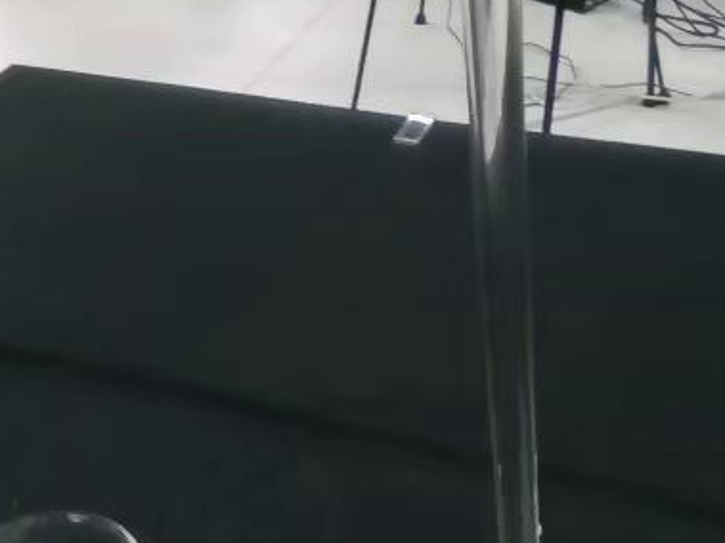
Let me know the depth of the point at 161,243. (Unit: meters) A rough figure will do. Relative to the camera, the point at 161,243 sits at a depth of 0.73 meters.
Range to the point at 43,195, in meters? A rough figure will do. The distance between the lens and the point at 43,195 is 0.78 meters.
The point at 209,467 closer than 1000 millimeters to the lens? yes
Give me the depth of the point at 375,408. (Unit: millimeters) Looking through the camera, the point at 375,408 is about 591 millimeters away.
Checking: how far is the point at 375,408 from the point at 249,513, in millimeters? The straight-line distance between the point at 375,408 and the point at 249,513 is 95 millimeters.
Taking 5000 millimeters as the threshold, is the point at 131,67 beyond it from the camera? no
